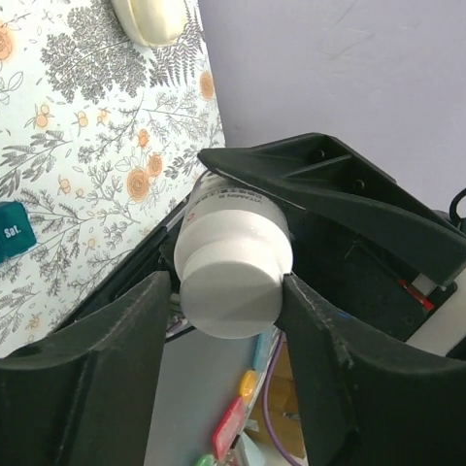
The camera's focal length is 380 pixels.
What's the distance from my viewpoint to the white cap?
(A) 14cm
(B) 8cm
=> A
